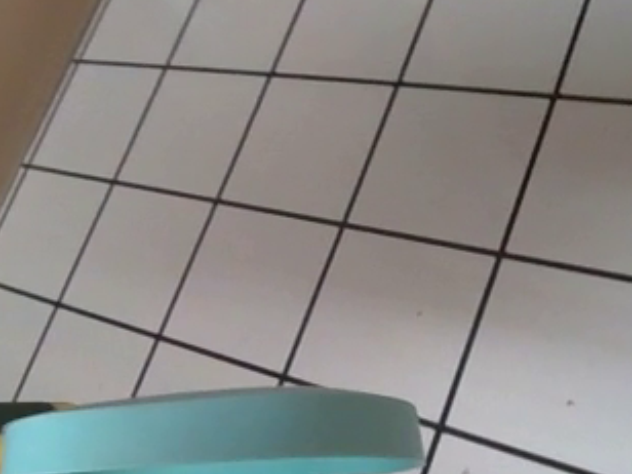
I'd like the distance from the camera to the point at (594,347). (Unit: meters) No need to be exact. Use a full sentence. From the viewpoint of this photo, the point at (594,347) is 0.41 m away.
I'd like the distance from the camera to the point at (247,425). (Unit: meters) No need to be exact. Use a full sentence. From the viewpoint of this photo, the point at (247,425) is 0.10 m away.
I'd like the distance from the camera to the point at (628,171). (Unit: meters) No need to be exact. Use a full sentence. From the viewpoint of this photo, the point at (628,171) is 0.44 m away.
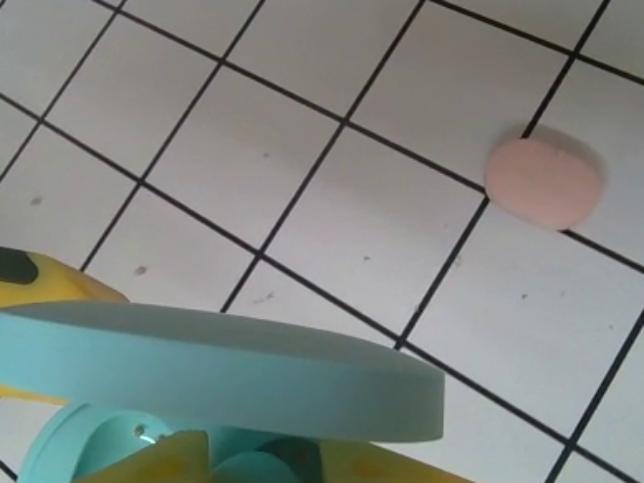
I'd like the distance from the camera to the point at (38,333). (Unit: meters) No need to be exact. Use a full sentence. From the viewpoint of this photo, the point at (38,333) is 0.07 m away.
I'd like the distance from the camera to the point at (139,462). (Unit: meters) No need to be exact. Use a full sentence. From the viewpoint of this photo, the point at (139,462) is 0.08 m away.
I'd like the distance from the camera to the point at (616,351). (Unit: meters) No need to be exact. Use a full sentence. From the viewpoint of this photo, the point at (616,351) is 0.36 m away.
